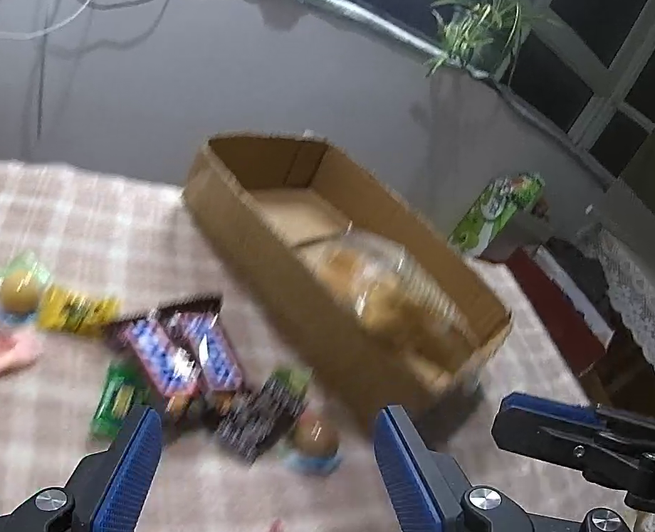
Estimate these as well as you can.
At what distance from the camera does the box at (277,254) appear? If something is missing from the image, reply "none".
272 millimeters
Where in the image can you see a green carton? If something is missing from the image, reply "none".
(498,205)
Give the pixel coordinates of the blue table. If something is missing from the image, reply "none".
none
At which pixel can you see the bread bag, and how far away, in millimetres? If something is missing from the image, reply "none".
(376,290), 241 millimeters
Give me the range from the camera to the spot at (230,110).
699 millimeters
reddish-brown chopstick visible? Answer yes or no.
no
